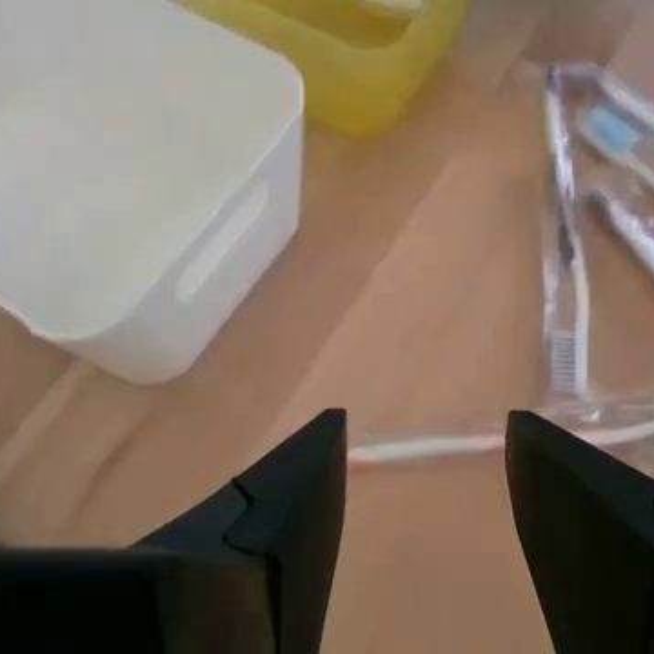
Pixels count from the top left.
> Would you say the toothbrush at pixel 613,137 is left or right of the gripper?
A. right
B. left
A
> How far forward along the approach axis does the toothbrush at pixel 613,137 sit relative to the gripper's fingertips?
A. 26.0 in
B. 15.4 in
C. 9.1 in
C
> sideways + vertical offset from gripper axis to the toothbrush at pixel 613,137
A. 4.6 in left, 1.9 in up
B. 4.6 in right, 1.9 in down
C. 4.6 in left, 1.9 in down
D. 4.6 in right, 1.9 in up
D
